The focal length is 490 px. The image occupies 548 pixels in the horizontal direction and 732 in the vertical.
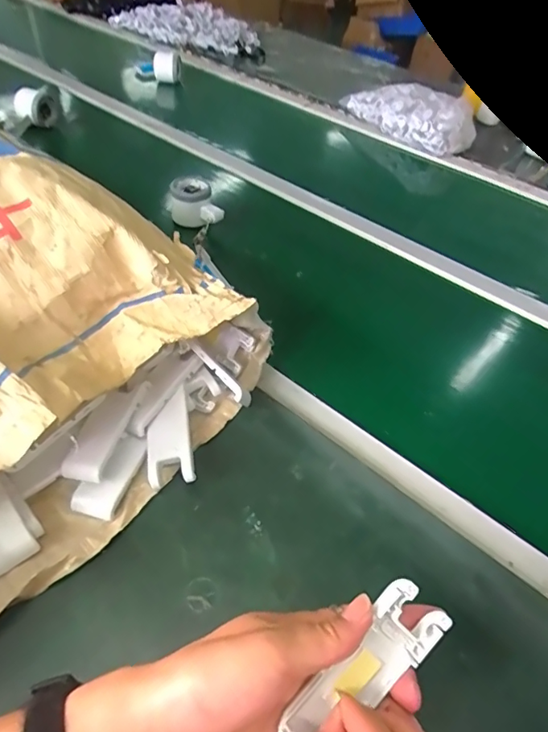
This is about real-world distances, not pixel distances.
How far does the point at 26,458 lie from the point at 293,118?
1.383m

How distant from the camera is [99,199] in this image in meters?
0.410

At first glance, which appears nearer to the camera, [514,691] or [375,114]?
[514,691]

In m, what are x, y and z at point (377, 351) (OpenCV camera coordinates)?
(0.138, -0.019, 0.659)

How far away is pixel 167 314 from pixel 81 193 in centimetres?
11.8

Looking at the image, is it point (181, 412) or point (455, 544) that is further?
point (181, 412)

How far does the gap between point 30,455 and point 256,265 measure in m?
0.402

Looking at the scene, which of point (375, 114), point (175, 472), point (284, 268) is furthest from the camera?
point (375, 114)

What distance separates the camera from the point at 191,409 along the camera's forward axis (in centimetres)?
47.1

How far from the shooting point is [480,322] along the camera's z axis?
0.639 metres

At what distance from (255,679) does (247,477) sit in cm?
21.5

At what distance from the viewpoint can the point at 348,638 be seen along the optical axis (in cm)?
25.3

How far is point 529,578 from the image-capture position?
0.398 m

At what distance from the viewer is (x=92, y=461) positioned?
40.4 centimetres

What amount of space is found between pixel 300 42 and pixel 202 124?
25.09 inches

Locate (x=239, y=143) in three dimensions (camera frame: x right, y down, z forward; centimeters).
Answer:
(-10.8, -69.2, 154.3)

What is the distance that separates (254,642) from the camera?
0.241 metres

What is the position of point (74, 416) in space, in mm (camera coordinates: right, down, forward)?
(-174, 44, 430)

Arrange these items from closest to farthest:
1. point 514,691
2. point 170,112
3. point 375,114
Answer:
point 514,691, point 375,114, point 170,112

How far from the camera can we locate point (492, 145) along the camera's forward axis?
114.8cm

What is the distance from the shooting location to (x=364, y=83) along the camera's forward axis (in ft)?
4.555

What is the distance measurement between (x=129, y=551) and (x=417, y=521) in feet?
0.765

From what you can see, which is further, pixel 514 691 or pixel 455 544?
pixel 455 544
